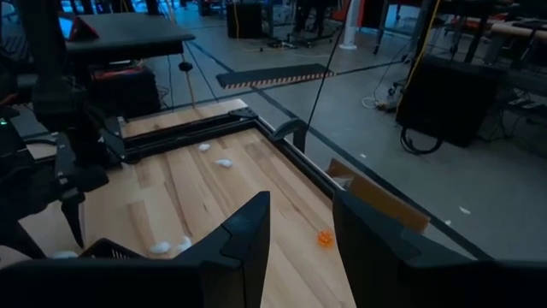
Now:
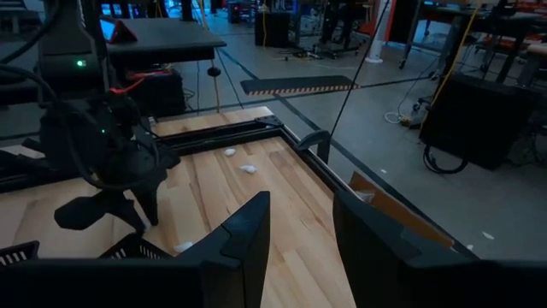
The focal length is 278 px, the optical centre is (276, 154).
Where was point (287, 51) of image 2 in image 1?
[261, 42]
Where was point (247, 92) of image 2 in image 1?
[223, 86]
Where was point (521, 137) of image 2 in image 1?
[490, 114]
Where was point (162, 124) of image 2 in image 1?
[133, 123]
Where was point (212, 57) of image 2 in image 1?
[181, 51]
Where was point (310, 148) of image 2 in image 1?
[286, 137]
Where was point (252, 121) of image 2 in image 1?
[226, 115]
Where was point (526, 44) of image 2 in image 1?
[489, 23]
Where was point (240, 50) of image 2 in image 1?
[213, 43]
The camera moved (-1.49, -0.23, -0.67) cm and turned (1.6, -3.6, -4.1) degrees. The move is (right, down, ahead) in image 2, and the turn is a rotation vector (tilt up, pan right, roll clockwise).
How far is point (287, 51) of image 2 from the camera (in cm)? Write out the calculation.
In image 1: (261, 42)
Lens distortion: small
Corrected for the turn = (261, 42) rotated by (-1.6, 3.6, 4.1) degrees = (286, 51)
Shift in x = 286 − 287 = -1 px, too small to triangulate
Depth ≈ 462.6 cm
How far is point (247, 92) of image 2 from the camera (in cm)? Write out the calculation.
In image 1: (223, 86)
Lens distortion: small
Corrected for the turn = (223, 86) rotated by (-1.6, 3.6, 4.1) degrees = (246, 92)
Shift in x = 246 − 247 = -1 px, too small to triangulate
Depth ≈ 312.1 cm
